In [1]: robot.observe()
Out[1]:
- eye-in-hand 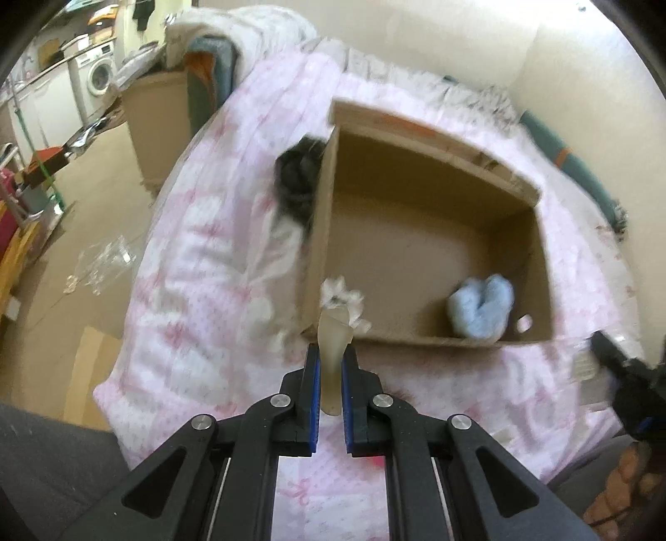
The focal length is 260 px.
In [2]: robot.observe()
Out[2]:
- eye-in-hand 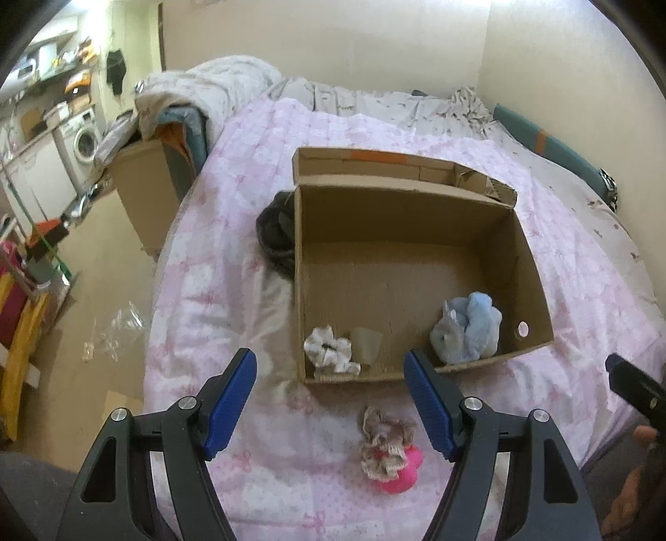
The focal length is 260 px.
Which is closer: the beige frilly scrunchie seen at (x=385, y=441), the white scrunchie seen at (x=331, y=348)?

beige frilly scrunchie

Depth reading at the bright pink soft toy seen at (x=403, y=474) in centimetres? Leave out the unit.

17

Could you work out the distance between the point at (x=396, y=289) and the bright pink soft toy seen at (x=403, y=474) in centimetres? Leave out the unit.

22

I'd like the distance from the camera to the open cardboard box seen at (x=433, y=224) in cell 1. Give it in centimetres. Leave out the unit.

33

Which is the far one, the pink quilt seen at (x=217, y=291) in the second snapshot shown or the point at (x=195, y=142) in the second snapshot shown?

point at (x=195, y=142) in the second snapshot shown

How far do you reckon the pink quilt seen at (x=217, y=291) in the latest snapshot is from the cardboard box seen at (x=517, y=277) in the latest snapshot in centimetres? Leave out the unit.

39

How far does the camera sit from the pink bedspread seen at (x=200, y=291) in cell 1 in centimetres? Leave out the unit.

23

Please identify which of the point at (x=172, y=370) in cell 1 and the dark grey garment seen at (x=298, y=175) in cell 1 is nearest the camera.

point at (x=172, y=370) in cell 1

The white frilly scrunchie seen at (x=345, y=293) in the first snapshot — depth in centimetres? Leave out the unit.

26

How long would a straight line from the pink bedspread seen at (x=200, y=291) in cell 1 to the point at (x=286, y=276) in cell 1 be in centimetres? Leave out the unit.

9

